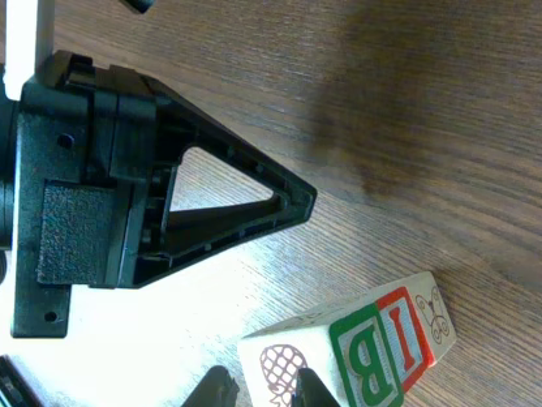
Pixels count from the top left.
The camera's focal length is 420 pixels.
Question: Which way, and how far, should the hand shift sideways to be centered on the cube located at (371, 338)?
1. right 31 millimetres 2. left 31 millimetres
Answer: 1. right 31 millimetres

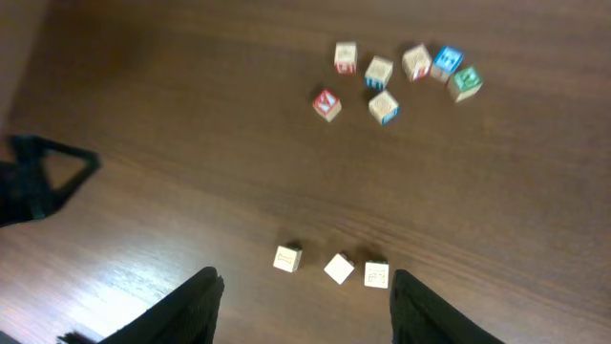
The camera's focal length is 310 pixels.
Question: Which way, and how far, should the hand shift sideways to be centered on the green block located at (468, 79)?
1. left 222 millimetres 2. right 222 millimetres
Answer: 2. right 222 millimetres

